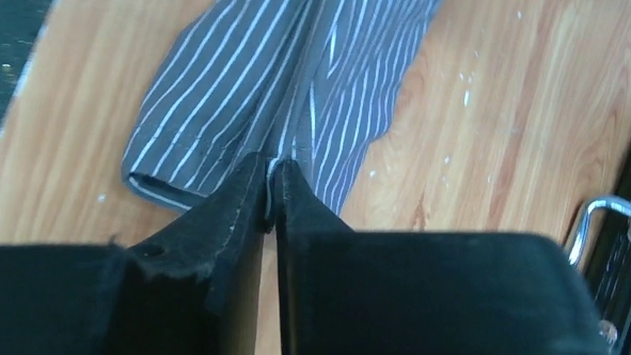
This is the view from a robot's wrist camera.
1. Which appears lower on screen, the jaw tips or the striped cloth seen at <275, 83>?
the jaw tips
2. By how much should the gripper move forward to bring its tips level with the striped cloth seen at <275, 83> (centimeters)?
4.7 cm
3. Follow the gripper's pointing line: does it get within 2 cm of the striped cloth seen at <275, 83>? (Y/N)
Y
